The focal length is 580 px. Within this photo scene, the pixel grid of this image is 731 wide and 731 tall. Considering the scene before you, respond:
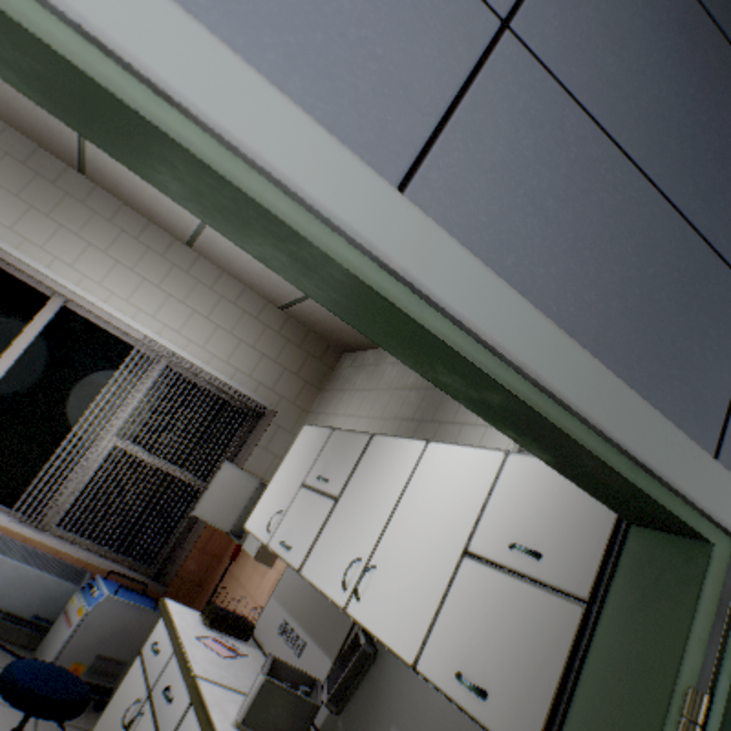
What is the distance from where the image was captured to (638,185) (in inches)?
40.8

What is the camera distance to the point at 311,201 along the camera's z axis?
2.44 ft

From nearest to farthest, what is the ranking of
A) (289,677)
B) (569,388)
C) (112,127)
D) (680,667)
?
1. (112,127)
2. (569,388)
3. (680,667)
4. (289,677)

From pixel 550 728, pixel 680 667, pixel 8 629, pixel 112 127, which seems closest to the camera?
pixel 112 127

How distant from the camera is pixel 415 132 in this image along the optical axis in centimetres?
84

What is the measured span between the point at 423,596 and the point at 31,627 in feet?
13.2

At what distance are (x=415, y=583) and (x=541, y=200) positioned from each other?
1.69 metres

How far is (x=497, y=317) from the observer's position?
852mm

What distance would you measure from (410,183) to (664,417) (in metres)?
0.61

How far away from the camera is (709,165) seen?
1.13 metres

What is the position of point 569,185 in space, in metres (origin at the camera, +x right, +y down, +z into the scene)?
(0.36, -0.32, 0.96)

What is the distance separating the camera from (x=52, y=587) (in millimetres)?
5013

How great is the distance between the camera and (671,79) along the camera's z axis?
3.58 ft

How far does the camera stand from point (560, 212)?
0.95m

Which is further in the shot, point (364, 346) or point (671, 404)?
point (364, 346)

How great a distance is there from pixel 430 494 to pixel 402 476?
30 cm

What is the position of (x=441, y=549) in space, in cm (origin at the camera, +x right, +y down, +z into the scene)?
(30, 67, 221)

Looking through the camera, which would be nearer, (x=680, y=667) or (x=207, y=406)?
(x=680, y=667)

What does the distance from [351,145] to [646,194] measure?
2.00 feet

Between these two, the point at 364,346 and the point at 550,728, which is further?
the point at 364,346

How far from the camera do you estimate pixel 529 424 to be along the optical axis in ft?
3.23

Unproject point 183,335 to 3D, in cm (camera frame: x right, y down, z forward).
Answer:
(-160, -30, 556)

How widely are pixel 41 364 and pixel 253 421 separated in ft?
5.90
